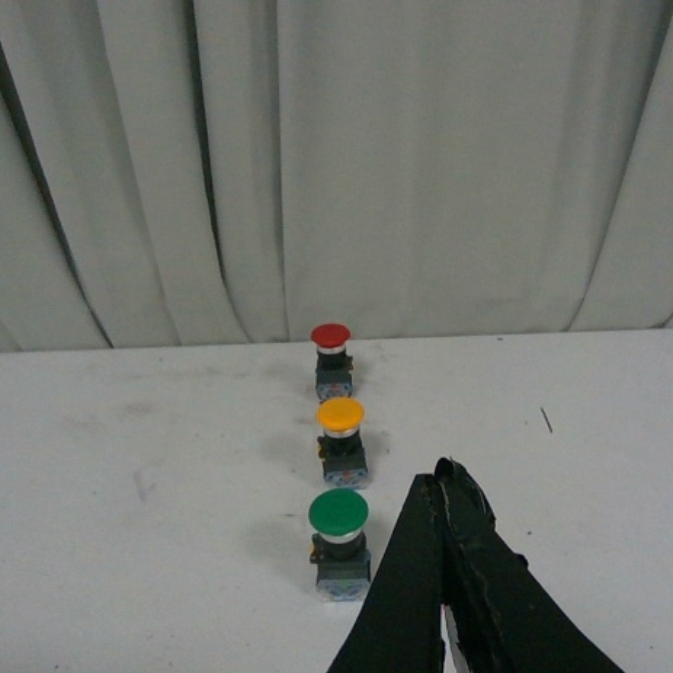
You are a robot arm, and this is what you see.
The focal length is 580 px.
Wider than 3 inches? I mean the green-capped button at (337, 512). True or false?
=> false
I'm trying to tell which is farther from the camera, the red-capped button at (327, 335) or the green-capped button at (337, 512).
=> the red-capped button
Distance of the yellow button at (340, 413) from the lens?
=> about 17.8 inches
